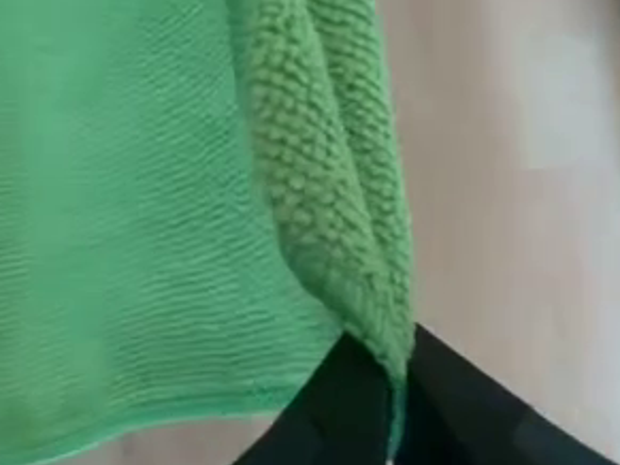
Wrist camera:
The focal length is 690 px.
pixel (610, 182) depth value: 0.330 meters
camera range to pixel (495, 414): 0.074 meters
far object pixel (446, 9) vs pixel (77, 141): pixel (446, 9)
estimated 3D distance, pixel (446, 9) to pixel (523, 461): 0.264 meters
